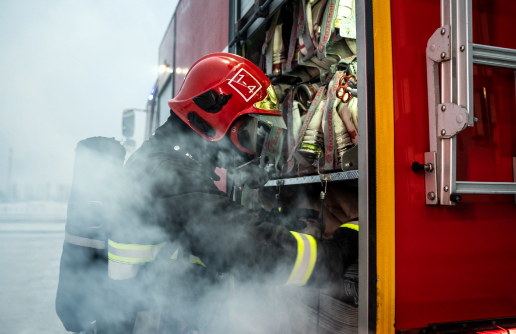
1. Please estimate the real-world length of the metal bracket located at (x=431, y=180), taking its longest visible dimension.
11.6 cm.
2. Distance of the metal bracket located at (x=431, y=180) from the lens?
83.0 cm.
